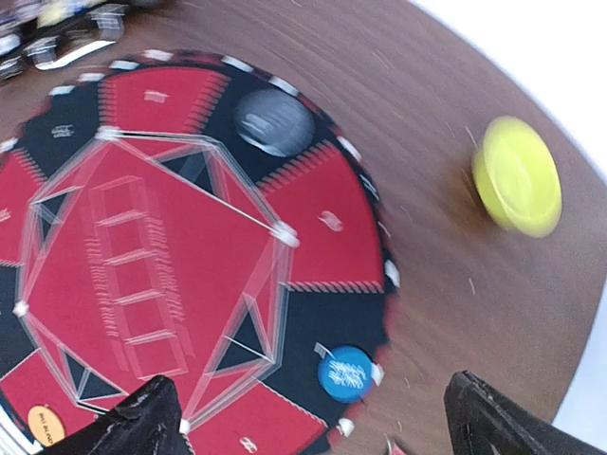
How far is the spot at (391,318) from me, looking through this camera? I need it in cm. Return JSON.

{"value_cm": 29}

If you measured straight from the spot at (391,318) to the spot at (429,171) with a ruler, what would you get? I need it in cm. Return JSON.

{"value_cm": 16}

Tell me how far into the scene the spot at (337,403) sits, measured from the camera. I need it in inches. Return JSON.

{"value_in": 10}

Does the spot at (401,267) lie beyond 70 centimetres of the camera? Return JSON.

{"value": false}

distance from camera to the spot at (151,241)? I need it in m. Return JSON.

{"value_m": 0.27}

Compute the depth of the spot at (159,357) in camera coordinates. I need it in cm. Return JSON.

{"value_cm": 25}

